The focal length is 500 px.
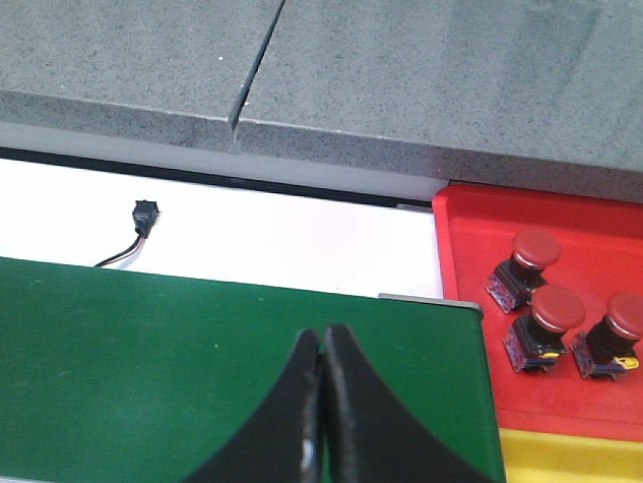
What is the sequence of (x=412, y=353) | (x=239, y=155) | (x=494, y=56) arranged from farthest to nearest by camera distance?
(x=494, y=56) > (x=239, y=155) > (x=412, y=353)

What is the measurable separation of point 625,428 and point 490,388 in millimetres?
111

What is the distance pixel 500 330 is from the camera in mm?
442

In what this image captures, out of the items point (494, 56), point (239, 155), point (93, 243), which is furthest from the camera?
point (494, 56)

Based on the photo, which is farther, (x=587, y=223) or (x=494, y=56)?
(x=494, y=56)

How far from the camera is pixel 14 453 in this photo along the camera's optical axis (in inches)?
11.19

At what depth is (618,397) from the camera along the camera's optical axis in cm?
40.7

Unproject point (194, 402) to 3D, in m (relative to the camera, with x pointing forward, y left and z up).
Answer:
(0.312, 0.078, -0.099)

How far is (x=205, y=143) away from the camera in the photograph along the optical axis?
489 mm

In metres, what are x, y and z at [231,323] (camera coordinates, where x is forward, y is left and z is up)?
(0.350, 0.063, -0.057)

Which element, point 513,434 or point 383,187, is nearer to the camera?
point 513,434

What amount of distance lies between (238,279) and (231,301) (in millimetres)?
104

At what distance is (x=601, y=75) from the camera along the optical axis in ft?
1.912

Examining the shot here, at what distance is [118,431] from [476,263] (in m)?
0.348

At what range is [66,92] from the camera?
1.557ft

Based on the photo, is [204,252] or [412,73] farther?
[412,73]

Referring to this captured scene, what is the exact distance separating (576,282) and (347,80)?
0.305 metres

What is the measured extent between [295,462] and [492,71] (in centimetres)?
58.5

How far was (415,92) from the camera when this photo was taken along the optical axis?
527mm

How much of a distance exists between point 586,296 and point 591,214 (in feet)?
0.295

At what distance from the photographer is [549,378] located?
0.414 metres

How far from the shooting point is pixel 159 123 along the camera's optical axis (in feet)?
1.563

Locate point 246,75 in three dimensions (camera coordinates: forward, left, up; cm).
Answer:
(52.0, 7.9, 17.3)
